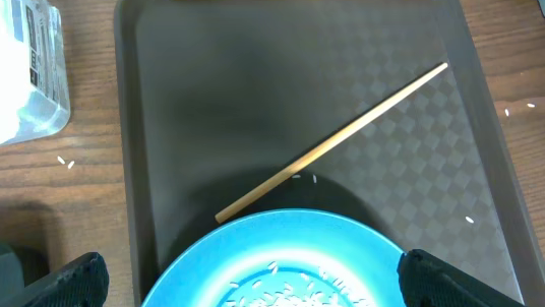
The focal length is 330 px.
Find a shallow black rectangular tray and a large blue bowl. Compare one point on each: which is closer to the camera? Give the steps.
Shallow black rectangular tray: at (250, 73), depth: about 27.8 cm
Large blue bowl: at (285, 249), depth: about 23.8 cm
Compare the depths: 23.8 < 27.8
Answer: large blue bowl
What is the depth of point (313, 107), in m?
0.276
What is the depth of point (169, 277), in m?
0.198
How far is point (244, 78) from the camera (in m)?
0.277
